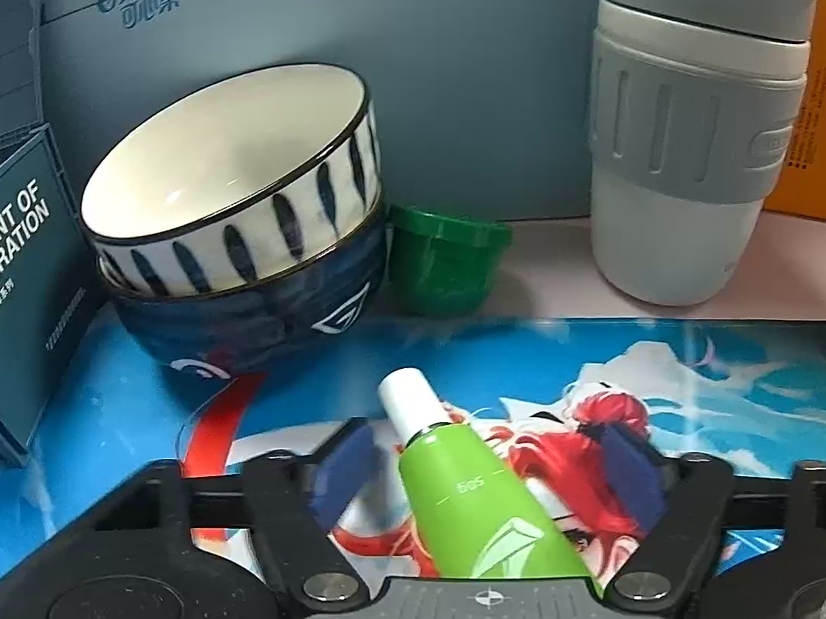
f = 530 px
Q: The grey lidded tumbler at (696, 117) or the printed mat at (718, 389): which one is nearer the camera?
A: The grey lidded tumbler is closer.
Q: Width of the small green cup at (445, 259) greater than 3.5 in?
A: No
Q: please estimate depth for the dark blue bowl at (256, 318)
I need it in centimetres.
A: Somewhere near 14.5 cm.
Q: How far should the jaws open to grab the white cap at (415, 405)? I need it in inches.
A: roughly 0.6 in
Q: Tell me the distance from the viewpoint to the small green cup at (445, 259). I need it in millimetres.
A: Estimated at 184 mm.
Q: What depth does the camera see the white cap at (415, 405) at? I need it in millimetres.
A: I'd estimate 147 mm.
